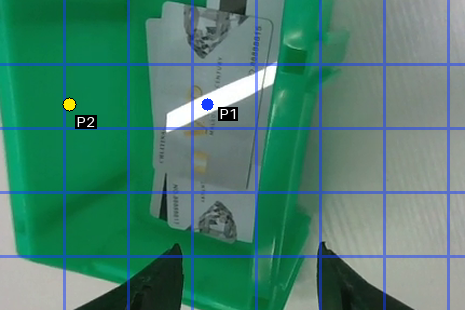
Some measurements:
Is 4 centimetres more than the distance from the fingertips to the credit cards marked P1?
No.
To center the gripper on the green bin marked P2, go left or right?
Left.
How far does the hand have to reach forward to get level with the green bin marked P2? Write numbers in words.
Seven centimetres.
